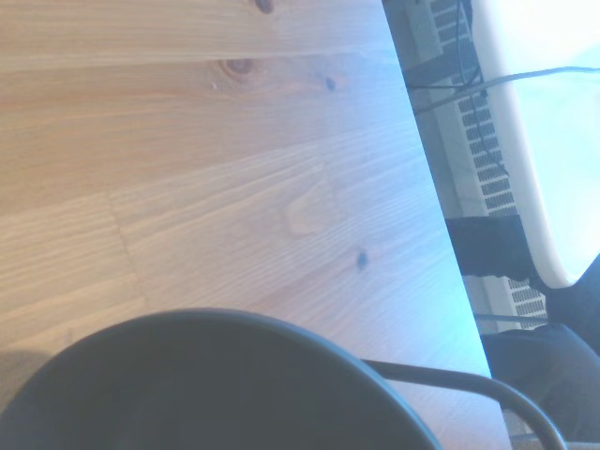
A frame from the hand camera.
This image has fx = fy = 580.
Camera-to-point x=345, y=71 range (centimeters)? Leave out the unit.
34.0
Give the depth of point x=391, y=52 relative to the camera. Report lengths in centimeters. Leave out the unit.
38.4
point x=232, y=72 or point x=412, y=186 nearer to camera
point x=232, y=72
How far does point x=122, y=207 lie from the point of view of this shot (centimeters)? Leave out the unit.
21.3
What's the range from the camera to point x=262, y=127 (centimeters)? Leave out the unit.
27.8
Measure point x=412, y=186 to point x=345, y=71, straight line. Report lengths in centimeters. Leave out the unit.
8.7
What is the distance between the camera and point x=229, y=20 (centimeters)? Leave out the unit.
27.4
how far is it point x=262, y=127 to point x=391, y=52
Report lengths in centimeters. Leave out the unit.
14.9
